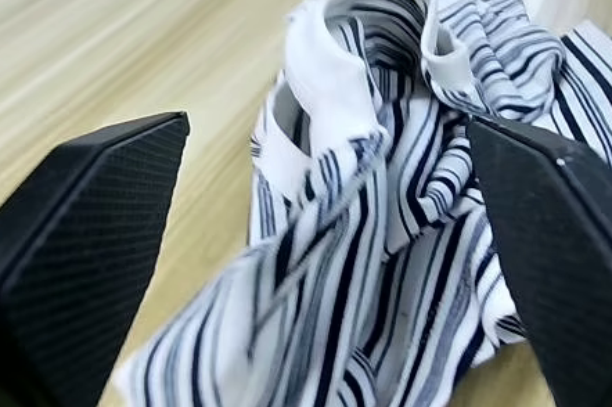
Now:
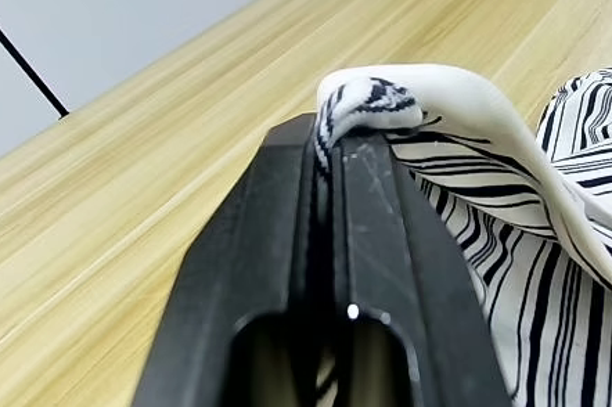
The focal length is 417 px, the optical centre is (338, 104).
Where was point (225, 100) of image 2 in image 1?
[40, 19]
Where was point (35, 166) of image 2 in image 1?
out of view
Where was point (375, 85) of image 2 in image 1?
moved
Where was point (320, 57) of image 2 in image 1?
out of view
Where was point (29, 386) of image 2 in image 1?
out of view
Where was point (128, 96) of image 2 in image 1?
out of view
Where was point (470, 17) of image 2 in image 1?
out of view
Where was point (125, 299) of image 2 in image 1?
out of view
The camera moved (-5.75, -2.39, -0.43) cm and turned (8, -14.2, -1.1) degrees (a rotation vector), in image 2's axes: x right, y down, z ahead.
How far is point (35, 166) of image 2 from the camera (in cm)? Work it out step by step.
Match in image 1: out of view, so can't triangulate
Depth ≈ 64.4 cm
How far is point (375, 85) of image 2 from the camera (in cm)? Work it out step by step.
Match in image 1: it moved, so can't triangulate
Depth ≈ 8.0 cm
